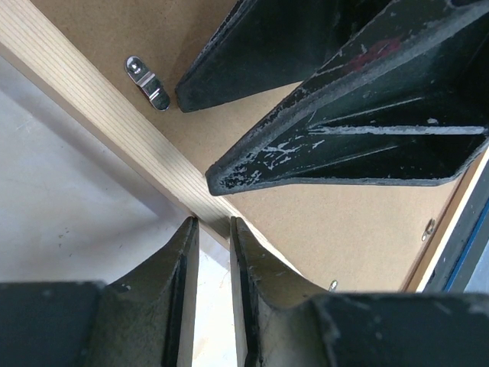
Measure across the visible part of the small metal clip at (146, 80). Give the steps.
True size ≈ 2.4 cm
Endpoints: (128, 57), (167, 107)
Size in pixels = sqrt((167 - 128)^2 + (107 - 57)^2) = 63 px
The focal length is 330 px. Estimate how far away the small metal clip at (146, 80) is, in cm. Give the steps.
Distance = focal length * true size / size in pixels = 330 * 2.4 / 63 = 12.6 cm
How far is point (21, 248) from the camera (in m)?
0.12
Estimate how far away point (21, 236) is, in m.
0.12
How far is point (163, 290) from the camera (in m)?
0.07
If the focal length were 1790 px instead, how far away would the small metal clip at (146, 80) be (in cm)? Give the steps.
Distance = focal length * true size / size in pixels = 1790 * 2.4 / 63 = 68.2 cm
